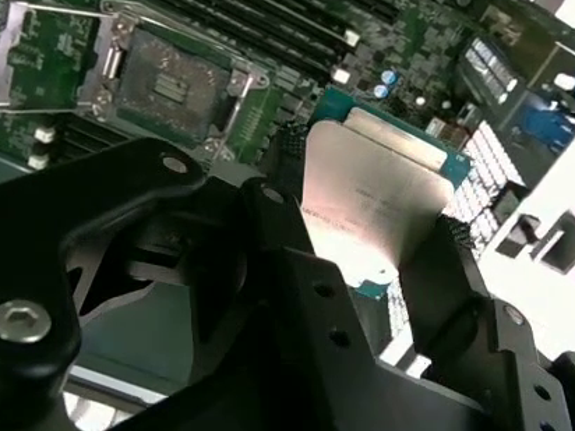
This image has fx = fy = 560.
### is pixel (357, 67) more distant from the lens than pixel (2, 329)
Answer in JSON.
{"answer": true}

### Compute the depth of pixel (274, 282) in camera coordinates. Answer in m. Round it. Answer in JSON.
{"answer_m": 0.09}

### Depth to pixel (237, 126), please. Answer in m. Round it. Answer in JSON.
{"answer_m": 0.35}

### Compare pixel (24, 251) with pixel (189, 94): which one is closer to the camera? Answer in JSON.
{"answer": "pixel (24, 251)"}

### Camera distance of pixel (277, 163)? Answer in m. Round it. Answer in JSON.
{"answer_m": 0.14}

